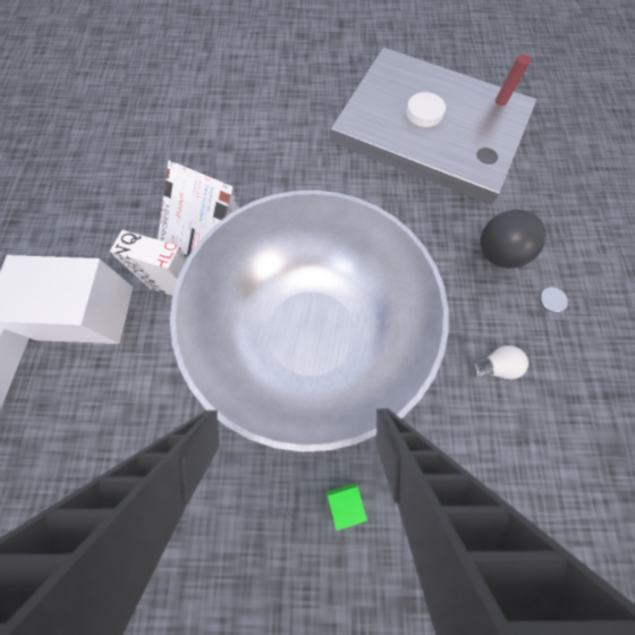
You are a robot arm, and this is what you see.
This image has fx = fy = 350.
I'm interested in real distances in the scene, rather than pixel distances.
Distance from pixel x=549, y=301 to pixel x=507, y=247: 6.0 centimeters
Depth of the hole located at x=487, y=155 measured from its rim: 1.3 centimeters
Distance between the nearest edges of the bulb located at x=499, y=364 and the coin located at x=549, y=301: 5.0 centimeters
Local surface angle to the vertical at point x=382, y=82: 90°
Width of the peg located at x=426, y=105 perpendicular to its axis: 3.2 centimeters
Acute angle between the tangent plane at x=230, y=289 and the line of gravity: 40°
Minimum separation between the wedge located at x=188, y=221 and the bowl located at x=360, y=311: 3.0 centimeters
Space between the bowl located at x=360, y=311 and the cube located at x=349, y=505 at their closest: 3.5 centimeters
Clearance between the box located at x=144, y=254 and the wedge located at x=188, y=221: 1.5 centimeters
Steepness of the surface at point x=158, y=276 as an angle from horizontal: 90°
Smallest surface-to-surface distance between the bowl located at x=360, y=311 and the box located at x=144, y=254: 1.0 centimeters
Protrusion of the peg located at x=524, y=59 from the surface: 3.7 centimeters
